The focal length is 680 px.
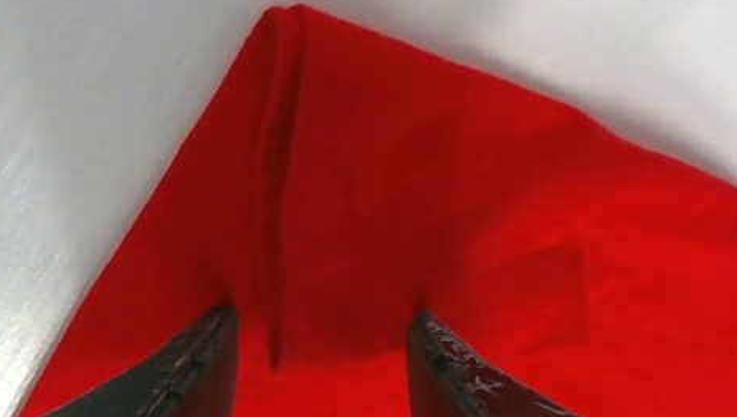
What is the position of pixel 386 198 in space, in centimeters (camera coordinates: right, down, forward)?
(0.4, -0.2, 14.7)

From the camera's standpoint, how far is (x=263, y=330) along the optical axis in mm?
154

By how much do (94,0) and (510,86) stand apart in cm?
8.2

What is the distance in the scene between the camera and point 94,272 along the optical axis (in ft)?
0.46

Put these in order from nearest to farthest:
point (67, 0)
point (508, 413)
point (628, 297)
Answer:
1. point (508, 413)
2. point (67, 0)
3. point (628, 297)

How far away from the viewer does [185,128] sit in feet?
0.43

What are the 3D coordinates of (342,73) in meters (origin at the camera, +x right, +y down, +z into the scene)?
(-0.005, -0.026, 0.131)

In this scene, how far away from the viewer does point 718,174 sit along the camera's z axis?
170mm

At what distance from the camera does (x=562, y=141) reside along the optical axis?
152mm

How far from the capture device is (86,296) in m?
0.14

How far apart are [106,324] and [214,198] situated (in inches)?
1.51

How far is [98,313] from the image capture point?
0.14 meters

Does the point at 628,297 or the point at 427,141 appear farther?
the point at 628,297

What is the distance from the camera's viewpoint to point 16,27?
11.5 centimetres

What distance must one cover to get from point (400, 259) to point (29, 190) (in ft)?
0.26

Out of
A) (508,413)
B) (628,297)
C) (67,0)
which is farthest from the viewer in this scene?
(628,297)

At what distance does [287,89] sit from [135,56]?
0.03 metres

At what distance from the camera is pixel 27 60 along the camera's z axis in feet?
0.39

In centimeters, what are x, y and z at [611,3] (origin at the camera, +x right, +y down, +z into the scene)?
(4.9, -4.1, 14.2)

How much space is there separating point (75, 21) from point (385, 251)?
0.08 meters

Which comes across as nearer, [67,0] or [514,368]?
[67,0]

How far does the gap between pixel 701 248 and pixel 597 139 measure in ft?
0.16

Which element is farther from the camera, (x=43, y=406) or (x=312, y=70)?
(x=43, y=406)
